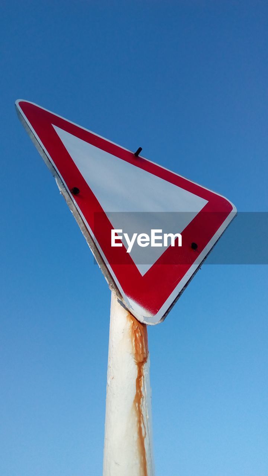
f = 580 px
Query: Can you tell how far the red sign border is from the camera? Measure in metres. Number only.
Result: 1.66
